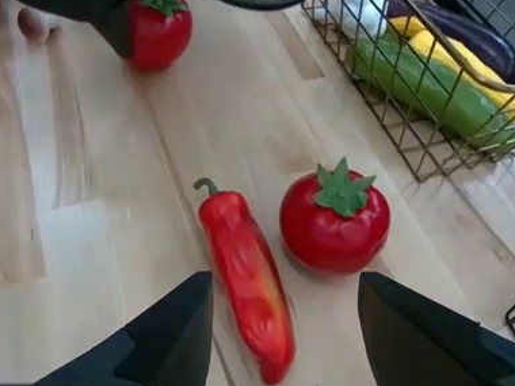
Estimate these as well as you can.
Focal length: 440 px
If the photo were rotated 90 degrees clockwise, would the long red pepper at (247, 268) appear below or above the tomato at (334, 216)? Above
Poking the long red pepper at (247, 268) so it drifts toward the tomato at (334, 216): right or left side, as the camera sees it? Left
